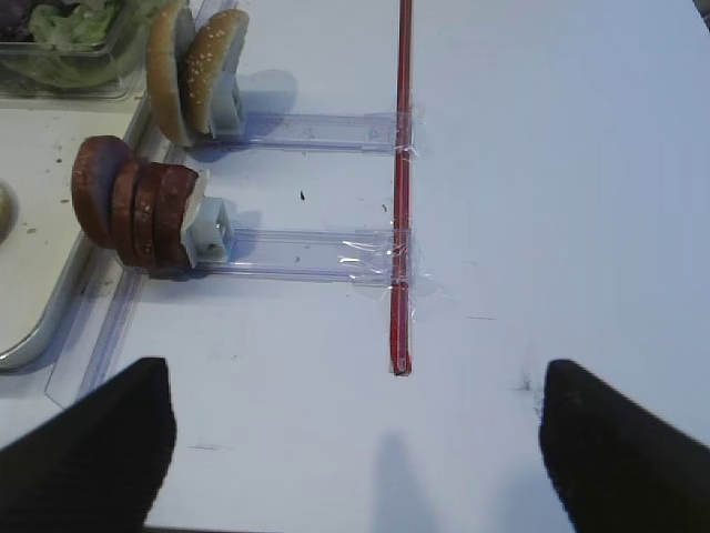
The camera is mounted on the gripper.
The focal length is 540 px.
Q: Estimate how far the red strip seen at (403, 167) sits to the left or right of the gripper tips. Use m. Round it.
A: Close to 0.03 meters right.
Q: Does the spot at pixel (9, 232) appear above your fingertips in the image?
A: Yes.
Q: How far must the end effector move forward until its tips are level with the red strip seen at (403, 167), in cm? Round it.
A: 27 centimeters more.
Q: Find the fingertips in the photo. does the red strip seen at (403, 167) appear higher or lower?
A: The red strip seen at (403, 167) is higher in the photo.
